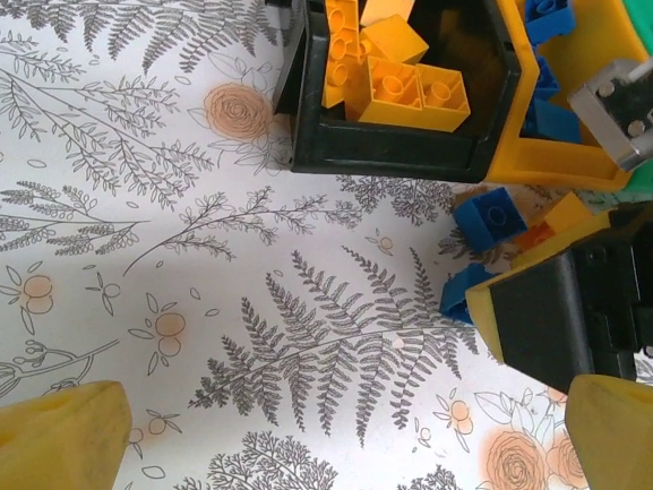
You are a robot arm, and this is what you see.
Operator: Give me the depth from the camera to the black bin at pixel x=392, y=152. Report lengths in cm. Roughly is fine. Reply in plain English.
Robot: It's roughly 24cm from the lens.
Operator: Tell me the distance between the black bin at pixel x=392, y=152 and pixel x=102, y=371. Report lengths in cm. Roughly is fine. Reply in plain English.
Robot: roughly 17cm
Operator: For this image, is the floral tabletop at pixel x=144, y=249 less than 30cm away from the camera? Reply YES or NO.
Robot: YES.
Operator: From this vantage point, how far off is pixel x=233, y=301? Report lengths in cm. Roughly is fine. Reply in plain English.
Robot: 22cm from the camera.
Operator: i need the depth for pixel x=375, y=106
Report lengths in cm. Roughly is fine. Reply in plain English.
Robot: Somewhere near 24cm.
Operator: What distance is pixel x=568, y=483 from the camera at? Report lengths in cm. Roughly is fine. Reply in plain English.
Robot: Estimated at 24cm.
